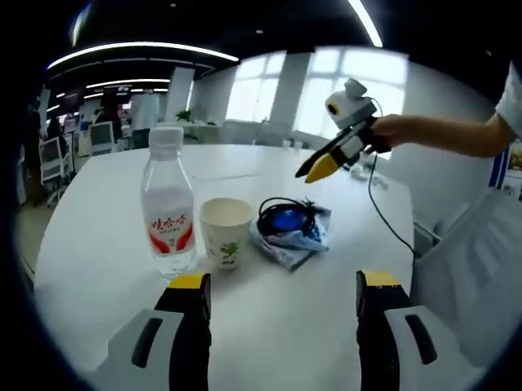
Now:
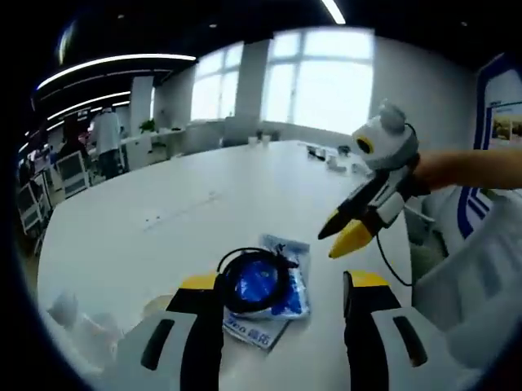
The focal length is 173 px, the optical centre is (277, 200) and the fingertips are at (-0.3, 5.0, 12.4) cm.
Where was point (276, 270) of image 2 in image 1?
[304, 214]
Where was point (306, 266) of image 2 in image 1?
[328, 224]
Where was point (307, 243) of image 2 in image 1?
[329, 210]
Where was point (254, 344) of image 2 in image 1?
[281, 260]
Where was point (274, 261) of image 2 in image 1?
[303, 210]
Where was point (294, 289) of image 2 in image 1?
[317, 229]
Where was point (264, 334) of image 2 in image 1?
[290, 256]
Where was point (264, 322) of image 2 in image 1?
[291, 249]
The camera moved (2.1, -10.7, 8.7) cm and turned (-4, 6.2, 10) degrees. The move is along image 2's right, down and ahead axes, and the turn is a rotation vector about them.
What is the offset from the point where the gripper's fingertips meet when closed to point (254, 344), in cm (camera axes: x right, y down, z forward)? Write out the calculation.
Same point in image 1: (281, 260)
Lens distortion: too large to triangulate
Depth ≈ 15.5 cm
Right of the camera ≈ -2.8 cm
Down from the camera ≈ 17.4 cm
From the fingertips = (right, down, depth) − fingertips = (-2.8, 17.4, 15.5) − (-0.3, 5.0, 12.4) = (-2.5, 12.4, 3.1) cm
Would closing now pinch that exact spot? no
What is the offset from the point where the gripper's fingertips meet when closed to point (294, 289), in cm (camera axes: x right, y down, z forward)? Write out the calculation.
Same point in image 1: (317, 229)
Lens distortion: too large to triangulate
Depth ≈ 23.3 cm
Right of the camera ≈ 2.4 cm
Down from the camera ≈ 13.2 cm
From the fingertips = (right, down, depth) − fingertips = (2.4, 13.2, 23.3) − (-0.3, 5.0, 12.4) = (2.7, 8.2, 10.9) cm
Would closing now pinch that exact spot? no
